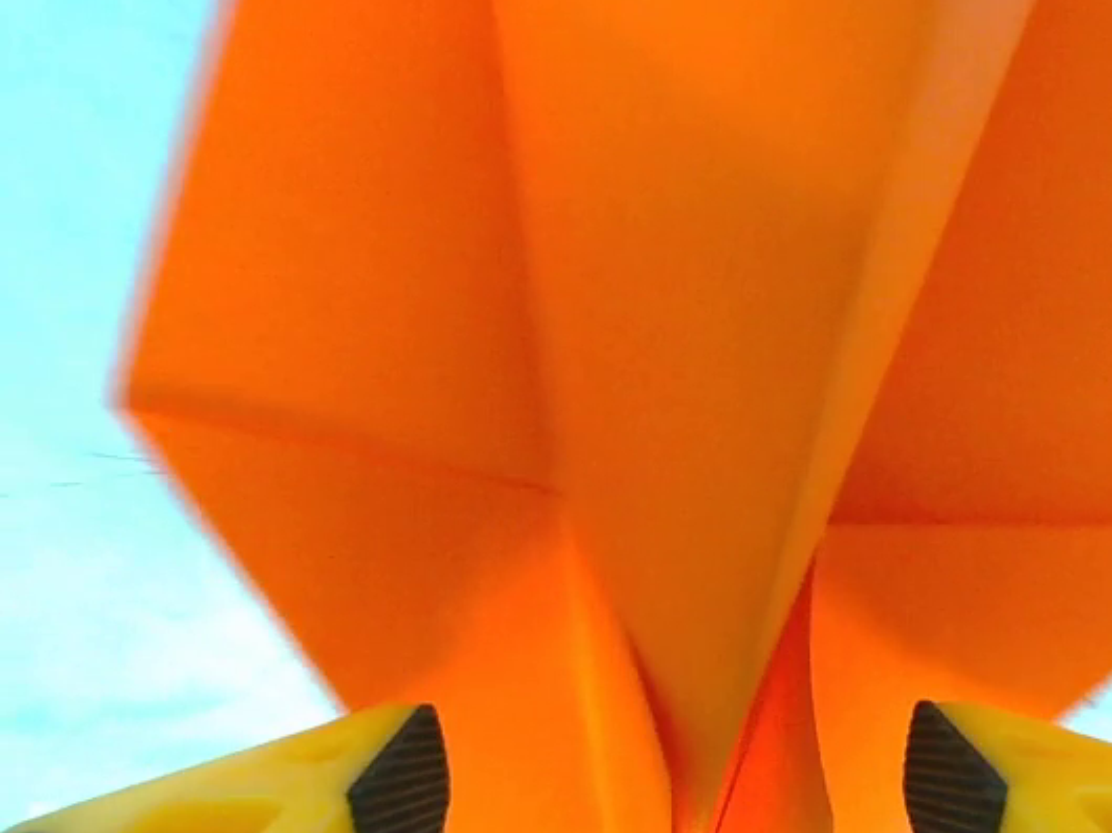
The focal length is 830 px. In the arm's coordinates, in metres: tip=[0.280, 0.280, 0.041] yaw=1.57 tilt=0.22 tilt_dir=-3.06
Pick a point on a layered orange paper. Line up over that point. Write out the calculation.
Layered orange paper: at (599, 217)
Spot straight below the gripper: (676, 660)
Gap right in the image ~ -0.008 m
Gap up in the image ~ 0.058 m
Image right, in the arm's axes = (cos(yaw), sin(yaw)) = (cos(1.57), sin(1.57)) = (0.001, 1.000)
Image up, in the arm's axes = (-sin(yaw), cos(yaw)) = (-1.000, 0.001)
Move = gap right * image right + gap up * image up = -0.008 * (0.001, 1.000) + 0.058 * (-1.000, 0.001) = (-0.058, -0.008) m
Goal = tip + move = (0.280, 0.280) + (-0.058, -0.008) = (0.222, 0.272) m
Distance to move = sqrt((-0.058)**2 + (-0.008)**2) = 0.059 m
Lined up to begin with (within 0.02 m)? 0.059 >= 0.02, so no
